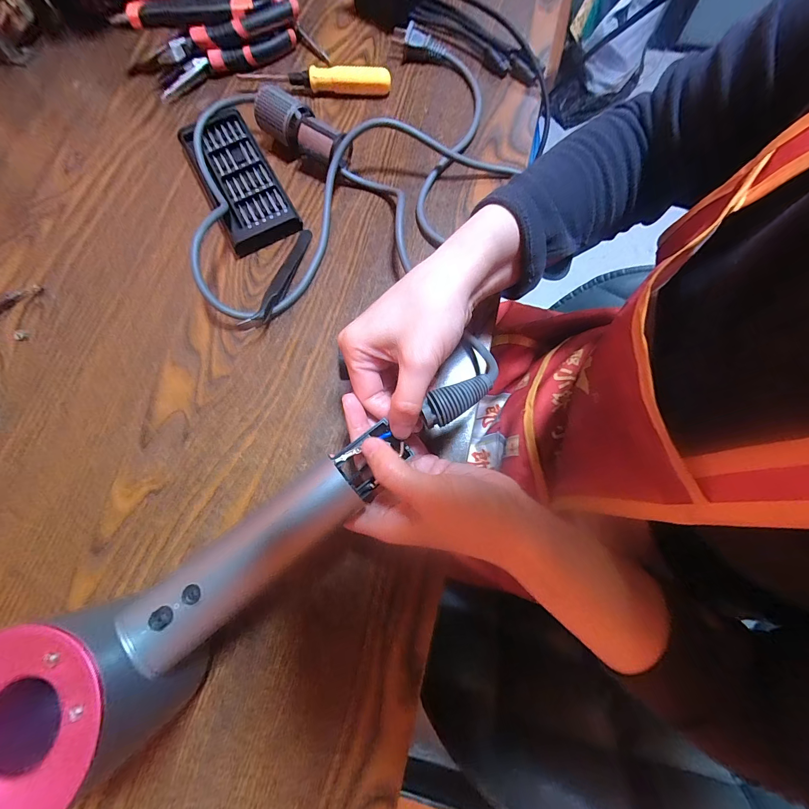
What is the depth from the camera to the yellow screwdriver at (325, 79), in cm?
37.3
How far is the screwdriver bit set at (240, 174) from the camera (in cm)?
34.0
